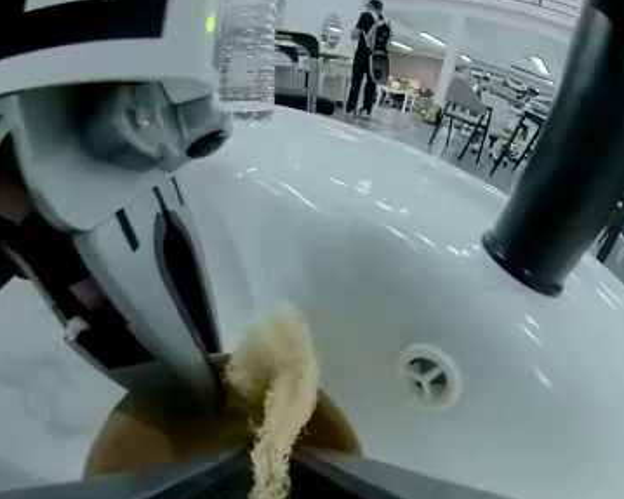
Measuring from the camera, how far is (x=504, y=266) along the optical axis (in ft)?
0.336

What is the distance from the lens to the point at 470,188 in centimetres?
15.2

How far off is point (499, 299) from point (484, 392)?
35mm

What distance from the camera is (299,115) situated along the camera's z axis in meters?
0.259

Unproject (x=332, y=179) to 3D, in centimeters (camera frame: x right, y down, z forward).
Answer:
(1.2, -4.1, 15.8)

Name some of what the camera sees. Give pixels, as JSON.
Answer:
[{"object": "brown bowl", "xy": [145, 440]}, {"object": "white sink", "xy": [553, 402]}]

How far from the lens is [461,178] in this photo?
0.161m

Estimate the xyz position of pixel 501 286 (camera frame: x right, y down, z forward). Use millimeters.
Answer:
(76, 11, 95)

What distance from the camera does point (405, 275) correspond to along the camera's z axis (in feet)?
0.351

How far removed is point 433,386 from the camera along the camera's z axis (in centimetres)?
8.4

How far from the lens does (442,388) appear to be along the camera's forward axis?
0.083 m

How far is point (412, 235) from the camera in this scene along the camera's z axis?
11.8 cm
